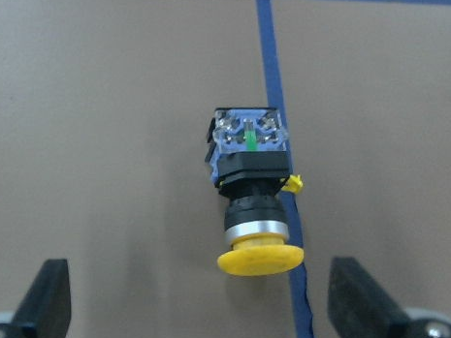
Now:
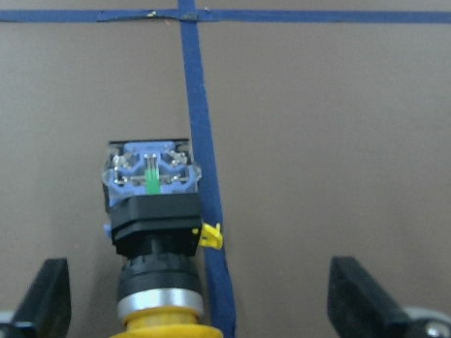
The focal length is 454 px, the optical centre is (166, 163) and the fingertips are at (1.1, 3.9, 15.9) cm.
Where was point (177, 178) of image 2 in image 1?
[268, 139]
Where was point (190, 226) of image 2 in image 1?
[281, 176]
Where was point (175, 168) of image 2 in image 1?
[267, 130]
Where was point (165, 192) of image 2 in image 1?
[261, 149]
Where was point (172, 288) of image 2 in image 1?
[268, 220]
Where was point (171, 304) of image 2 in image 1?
[267, 231]
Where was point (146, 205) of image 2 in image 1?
[249, 159]
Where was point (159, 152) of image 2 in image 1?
[255, 118]
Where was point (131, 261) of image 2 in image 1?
[238, 200]
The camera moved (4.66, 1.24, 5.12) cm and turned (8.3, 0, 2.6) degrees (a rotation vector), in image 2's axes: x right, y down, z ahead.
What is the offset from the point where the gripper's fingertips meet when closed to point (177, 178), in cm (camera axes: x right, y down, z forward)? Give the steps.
Same point in image 1: (268, 139)
Lens distortion: small
Without the rotation = (268, 139) rotated by (-8.3, 0, -2.6) degrees = (269, 200)
Disparity in x = 269 - 177 = 92 px
Pixels from centre = 269 - 166 = 103 px
Depth = (focal length × move right - pixels from centre × move ahead) / disparity = (454 × 4.66 - 103 × 5.12) / 92 = (2115.64 - 527.36) / 92 = 1588.28 / 92 = 17.3 cm
Right of the camera = (x - centre x) × depth / focal length = (177 - 166) × 17.3 / 454 = 0.4 cm
Down from the camera = (y - centre y) × depth / focal length = (178 - 163) × 17.3 / 454 = 0.6 cm
Offset = (right, down, depth) - fingertips = (0.4, 0.6, 17.3) - (1.1, 3.9, 15.9) = (-0.7, -3.3, 1.4) cm
Would the fingertips close on that exact spot? no
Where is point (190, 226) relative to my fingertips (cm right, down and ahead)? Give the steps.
Same point in image 1: (281, 176)
Lens distortion: small
Without the rotation = (281, 176) rotated by (-8.3, 0, -2.6) degrees = (285, 237)
Disparity in x = 285 - 190 = 95 px
Pixels from centre = 285 - 166 = 119 px
Depth = (focal length × move right - pixels from centre × move ahead) / disparity = (454 × 4.66 - 119 × 5.12) / 95 = (2115.64 - 609.28) / 95 = 1506.36 / 95 = 15.9 cm
Right of the camera = (x - centre x) × depth / focal length = (190 - 166) × 15.9 / 454 = 0.8 cm
Down from the camera = (y - centre y) × depth / focal length = (226 - 163) × 15.9 / 454 = 2.2 cm
Offset = (right, down, depth) - fingertips = (0.8, 2.2, 15.9) - (1.1, 3.9, 15.9) = (-0.3, -1.7, 0.0) cm
Would the fingertips close on that exact spot? maybe
